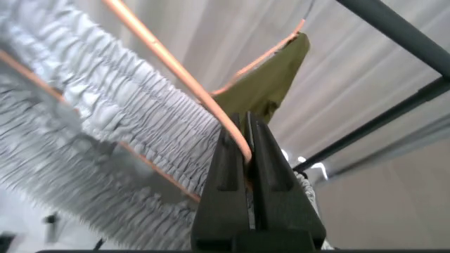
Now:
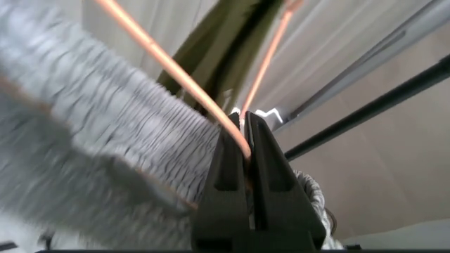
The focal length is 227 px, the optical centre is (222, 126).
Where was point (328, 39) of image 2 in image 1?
[382, 103]
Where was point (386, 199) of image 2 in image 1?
out of view
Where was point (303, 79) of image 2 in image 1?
hidden
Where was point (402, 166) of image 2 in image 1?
out of view
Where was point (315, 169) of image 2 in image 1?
[353, 234]
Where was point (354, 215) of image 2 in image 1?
out of view
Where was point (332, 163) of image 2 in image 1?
[373, 231]
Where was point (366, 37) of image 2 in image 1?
[425, 109]
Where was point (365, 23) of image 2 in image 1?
hidden
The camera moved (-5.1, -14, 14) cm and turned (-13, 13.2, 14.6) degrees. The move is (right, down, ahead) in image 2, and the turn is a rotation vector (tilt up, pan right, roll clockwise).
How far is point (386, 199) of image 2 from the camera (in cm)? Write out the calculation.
Same point in image 1: out of view, so can't triangulate
Depth by eye: about 115.2 cm
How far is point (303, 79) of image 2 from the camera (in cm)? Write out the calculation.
Same point in image 1: hidden, so can't triangulate
Depth by eye: about 135.6 cm
